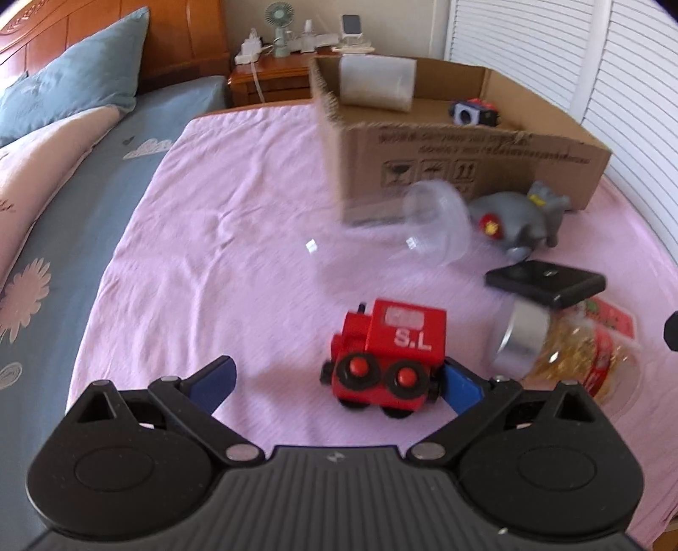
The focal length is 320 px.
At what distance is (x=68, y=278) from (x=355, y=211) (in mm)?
371

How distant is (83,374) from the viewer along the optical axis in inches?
5.83

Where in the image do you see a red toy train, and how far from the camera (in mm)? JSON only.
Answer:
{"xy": [388, 354], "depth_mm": 121}

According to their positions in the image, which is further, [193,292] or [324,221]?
[324,221]

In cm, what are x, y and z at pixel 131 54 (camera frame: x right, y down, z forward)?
(-60.7, -68.3, 59.7)

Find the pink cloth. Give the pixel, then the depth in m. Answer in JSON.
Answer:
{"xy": [212, 237], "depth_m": 0.216}

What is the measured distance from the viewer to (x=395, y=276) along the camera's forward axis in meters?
0.192

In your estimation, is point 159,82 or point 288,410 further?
point 159,82

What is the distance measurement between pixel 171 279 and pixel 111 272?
6.3 cm

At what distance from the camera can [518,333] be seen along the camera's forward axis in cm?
12.5

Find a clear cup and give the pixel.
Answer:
(424,229)

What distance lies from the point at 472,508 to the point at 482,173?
0.205 m

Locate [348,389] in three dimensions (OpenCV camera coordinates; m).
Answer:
(0.005, 0.040, 0.115)

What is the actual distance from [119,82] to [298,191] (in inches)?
32.60

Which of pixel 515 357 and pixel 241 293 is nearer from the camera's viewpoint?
pixel 515 357

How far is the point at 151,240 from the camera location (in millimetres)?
218

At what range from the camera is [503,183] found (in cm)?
20.0

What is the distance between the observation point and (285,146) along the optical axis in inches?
11.64

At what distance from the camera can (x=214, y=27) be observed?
69.0 centimetres

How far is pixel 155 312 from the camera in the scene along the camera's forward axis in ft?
0.583
